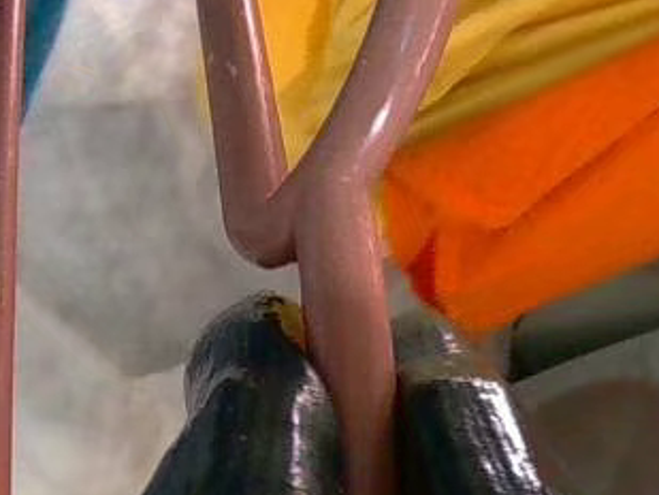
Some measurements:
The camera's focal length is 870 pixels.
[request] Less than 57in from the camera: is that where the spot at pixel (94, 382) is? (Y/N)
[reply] Y
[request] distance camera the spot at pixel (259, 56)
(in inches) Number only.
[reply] 4.3
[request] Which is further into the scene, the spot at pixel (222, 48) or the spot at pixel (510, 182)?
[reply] spot at pixel (510, 182)
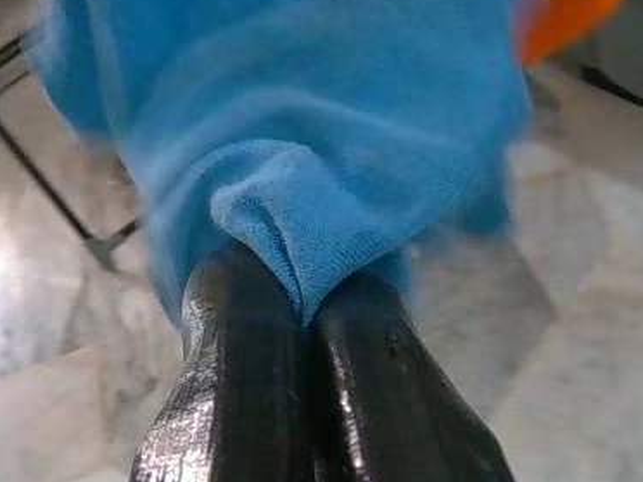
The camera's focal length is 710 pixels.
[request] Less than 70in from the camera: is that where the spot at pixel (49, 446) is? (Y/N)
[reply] Y
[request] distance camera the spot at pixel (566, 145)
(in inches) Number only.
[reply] 39.2
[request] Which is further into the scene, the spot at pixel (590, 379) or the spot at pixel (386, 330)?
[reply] spot at pixel (590, 379)
